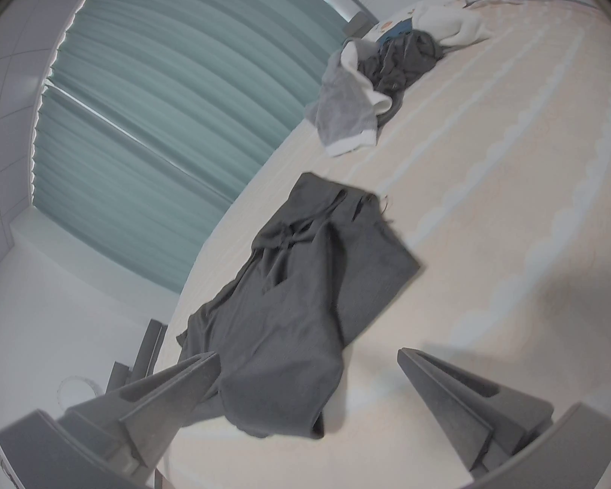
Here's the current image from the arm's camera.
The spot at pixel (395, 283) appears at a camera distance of 12.9 centimeters.
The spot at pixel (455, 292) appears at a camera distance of 9.5 centimeters.
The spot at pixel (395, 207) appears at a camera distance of 16.8 centimeters.
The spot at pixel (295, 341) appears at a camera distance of 16.1 centimeters.
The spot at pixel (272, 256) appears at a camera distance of 28.2 centimeters.
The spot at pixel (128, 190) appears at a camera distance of 142.6 centimeters.
